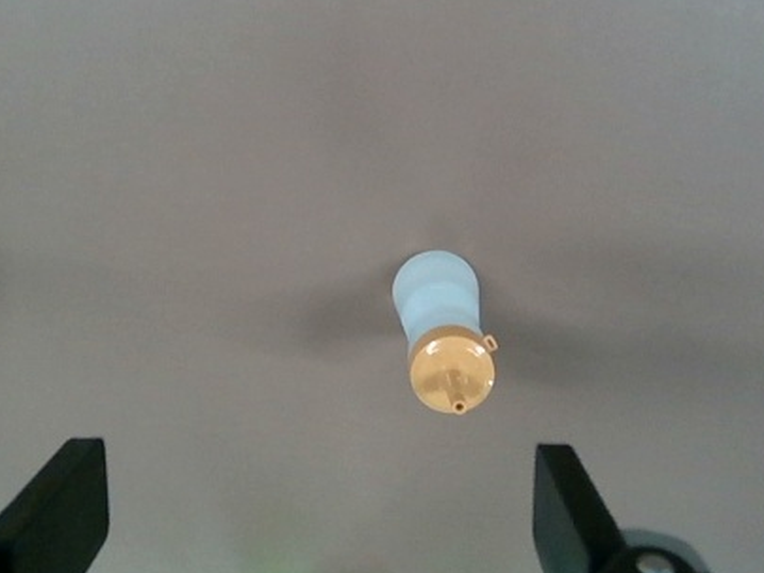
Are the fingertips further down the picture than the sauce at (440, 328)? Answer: Yes.
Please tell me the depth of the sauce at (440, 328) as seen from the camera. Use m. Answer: Approx. 0.471 meters.
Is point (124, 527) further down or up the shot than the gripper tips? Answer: Down.
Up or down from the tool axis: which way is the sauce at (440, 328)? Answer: Down.
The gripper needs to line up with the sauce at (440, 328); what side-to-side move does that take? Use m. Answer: Right 0.056 meters.
